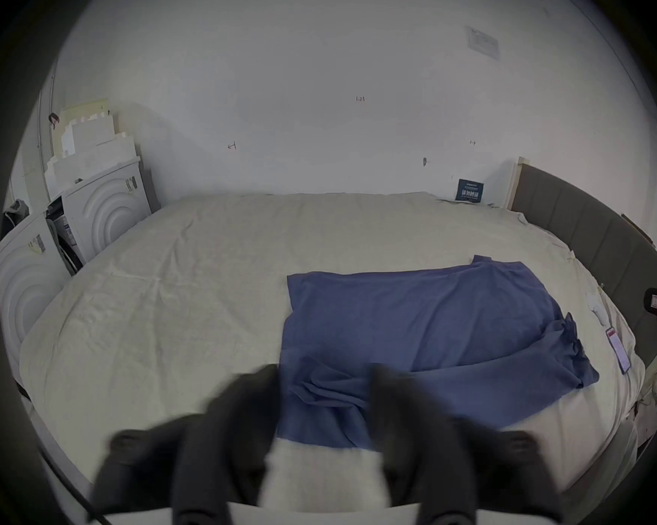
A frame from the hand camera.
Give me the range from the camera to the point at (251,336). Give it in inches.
approx. 12.4 in
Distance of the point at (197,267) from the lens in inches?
approx. 18.2 in
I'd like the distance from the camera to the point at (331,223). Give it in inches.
approx. 26.0 in
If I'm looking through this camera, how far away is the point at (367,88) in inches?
approx. 30.1 in
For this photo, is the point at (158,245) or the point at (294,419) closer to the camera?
the point at (294,419)
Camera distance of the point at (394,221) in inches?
approx. 26.8 in
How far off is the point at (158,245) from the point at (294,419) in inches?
approx. 26.8 in
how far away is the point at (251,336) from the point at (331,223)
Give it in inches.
approx. 17.4 in
